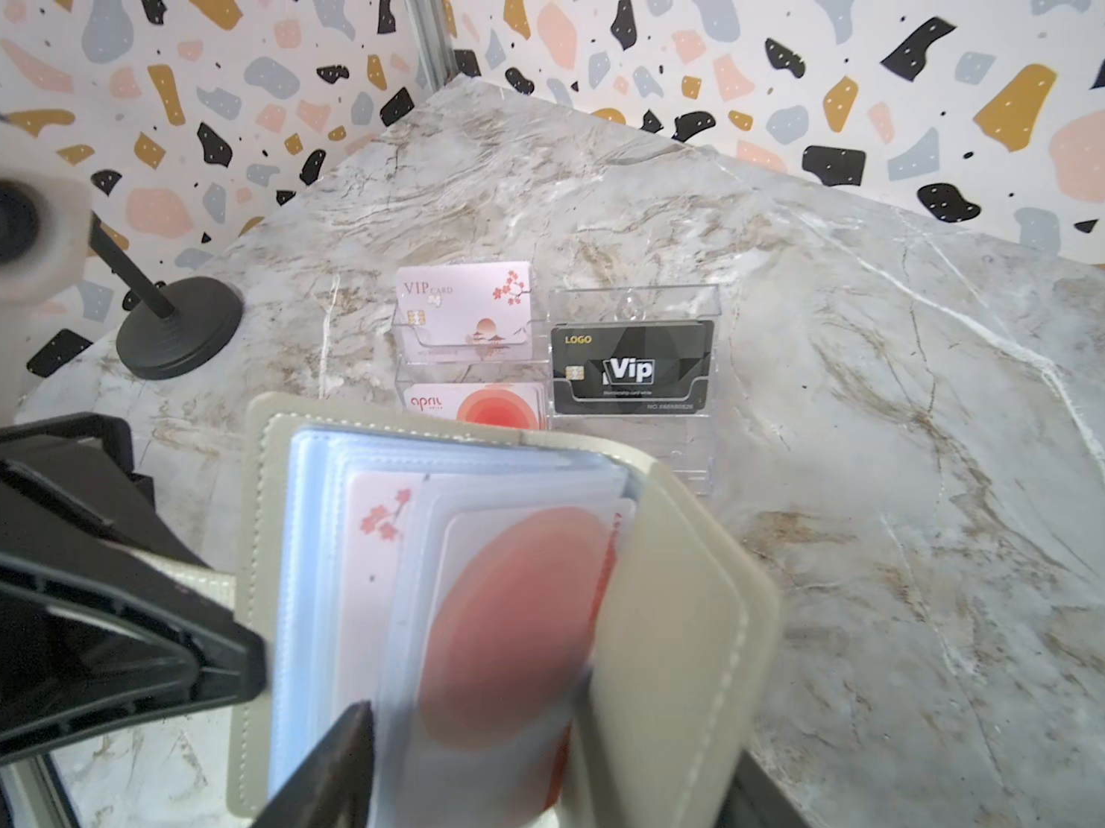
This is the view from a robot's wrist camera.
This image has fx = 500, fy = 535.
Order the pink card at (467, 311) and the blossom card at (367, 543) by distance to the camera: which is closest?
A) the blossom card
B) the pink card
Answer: A) the blossom card
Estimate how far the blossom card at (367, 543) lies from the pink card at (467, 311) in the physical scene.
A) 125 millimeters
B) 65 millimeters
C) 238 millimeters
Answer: C) 238 millimeters
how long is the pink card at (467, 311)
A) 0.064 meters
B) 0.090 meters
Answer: B) 0.090 meters
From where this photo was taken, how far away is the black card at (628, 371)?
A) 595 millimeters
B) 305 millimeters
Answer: B) 305 millimeters
